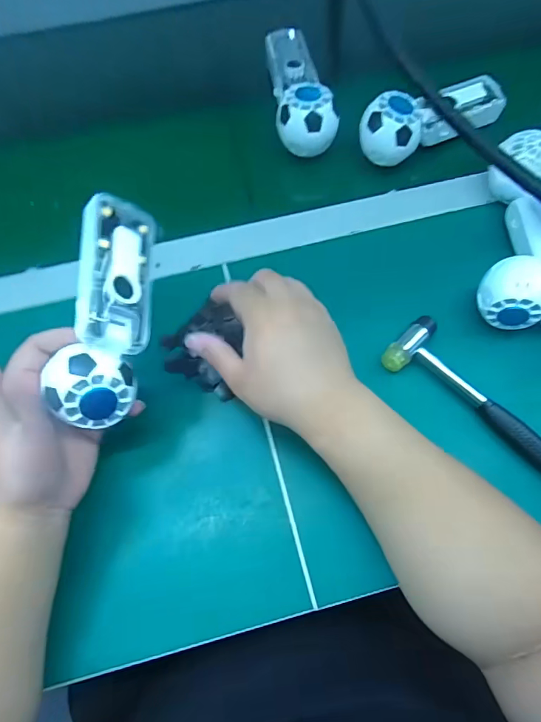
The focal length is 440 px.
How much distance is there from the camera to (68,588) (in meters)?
0.348

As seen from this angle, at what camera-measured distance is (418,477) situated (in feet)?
1.003

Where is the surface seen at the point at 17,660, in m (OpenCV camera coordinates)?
(-0.186, 0.220, 0.298)

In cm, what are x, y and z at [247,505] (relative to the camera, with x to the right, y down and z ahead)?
(-2.1, 13.2, 37.9)

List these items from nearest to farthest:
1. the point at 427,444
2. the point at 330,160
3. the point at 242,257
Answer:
1. the point at 427,444
2. the point at 242,257
3. the point at 330,160

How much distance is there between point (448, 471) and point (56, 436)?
0.293 m

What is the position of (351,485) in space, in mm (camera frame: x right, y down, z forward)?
(62, 97, 320)

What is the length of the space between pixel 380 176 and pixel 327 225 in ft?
0.363

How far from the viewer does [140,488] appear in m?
0.387

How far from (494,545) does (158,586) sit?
0.276 meters

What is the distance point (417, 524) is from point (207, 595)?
0.636 feet

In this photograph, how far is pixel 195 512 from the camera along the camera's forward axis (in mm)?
382

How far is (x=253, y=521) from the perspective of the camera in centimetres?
37.2

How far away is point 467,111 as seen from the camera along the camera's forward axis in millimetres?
522

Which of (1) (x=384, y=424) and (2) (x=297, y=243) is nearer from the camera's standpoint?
(1) (x=384, y=424)

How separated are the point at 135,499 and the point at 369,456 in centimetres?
21.5

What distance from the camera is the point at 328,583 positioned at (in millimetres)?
340

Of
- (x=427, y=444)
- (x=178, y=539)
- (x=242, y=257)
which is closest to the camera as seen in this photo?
(x=427, y=444)

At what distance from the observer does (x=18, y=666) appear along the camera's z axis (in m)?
0.297

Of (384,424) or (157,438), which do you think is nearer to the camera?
(384,424)

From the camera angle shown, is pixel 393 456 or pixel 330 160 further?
pixel 330 160

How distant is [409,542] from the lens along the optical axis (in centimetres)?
30.3

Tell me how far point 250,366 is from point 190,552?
0.585 ft
